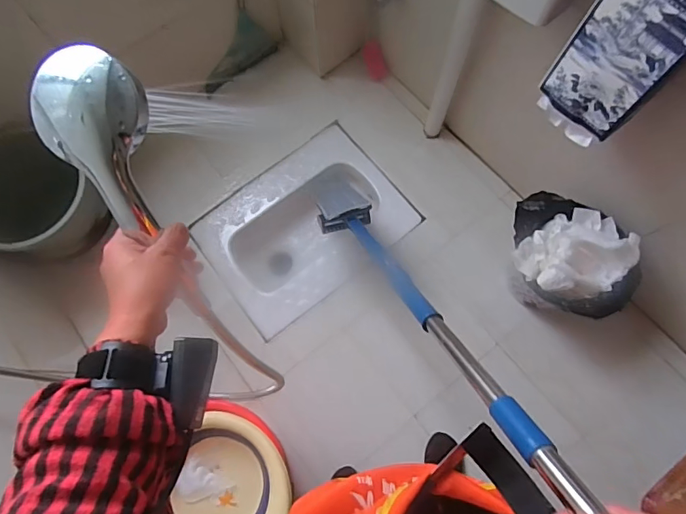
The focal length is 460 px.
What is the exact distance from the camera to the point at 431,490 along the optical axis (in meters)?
0.448

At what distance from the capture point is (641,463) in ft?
3.670

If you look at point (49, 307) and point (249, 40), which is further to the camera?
point (249, 40)

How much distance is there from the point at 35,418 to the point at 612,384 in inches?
50.22

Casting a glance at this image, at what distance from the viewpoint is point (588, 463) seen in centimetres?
115.0

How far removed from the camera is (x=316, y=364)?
1.222m

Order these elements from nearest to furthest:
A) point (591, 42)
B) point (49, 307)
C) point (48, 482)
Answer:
point (48, 482) → point (591, 42) → point (49, 307)

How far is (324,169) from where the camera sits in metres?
1.398

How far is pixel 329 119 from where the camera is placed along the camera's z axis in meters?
1.399

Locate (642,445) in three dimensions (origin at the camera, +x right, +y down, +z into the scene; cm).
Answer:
(72.6, 45.8, 113.0)

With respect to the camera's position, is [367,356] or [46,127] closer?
[46,127]

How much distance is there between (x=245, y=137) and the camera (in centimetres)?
134.2

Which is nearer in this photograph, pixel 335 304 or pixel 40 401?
pixel 40 401

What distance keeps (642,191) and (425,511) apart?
84.3 centimetres

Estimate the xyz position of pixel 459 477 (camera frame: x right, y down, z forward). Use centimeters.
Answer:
(11.3, 21.6, 44.9)

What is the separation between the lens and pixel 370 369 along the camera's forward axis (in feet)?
4.001

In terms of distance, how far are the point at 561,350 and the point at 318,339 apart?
641 mm

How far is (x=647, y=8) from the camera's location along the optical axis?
643 mm

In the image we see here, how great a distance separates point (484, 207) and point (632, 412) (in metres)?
0.632

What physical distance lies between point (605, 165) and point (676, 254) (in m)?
0.268

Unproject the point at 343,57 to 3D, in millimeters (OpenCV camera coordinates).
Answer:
(2, -616, 1412)

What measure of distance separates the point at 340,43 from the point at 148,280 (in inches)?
47.56

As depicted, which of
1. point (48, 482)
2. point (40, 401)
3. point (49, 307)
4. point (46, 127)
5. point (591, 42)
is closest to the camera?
point (48, 482)
